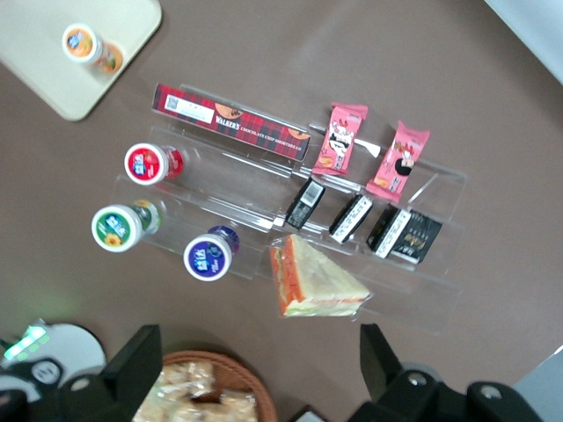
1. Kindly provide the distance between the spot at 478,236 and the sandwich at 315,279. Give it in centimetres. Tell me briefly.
The distance of the spot at 478,236 from the sandwich at 315,279 is about 37.6 centimetres.
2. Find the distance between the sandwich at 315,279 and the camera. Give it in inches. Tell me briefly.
In camera coordinates, the sandwich at 315,279 has a depth of 16.2 inches.
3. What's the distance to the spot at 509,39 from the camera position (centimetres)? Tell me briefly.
The spot at 509,39 is at a depth of 56.6 centimetres.
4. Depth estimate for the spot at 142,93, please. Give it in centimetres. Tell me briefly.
The z-distance from the camera to the spot at 142,93 is 60.4 centimetres.
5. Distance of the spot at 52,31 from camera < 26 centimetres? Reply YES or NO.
NO
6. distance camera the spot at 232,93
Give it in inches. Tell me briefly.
Seen from the camera, the spot at 232,93 lies at a depth of 23.5 inches.
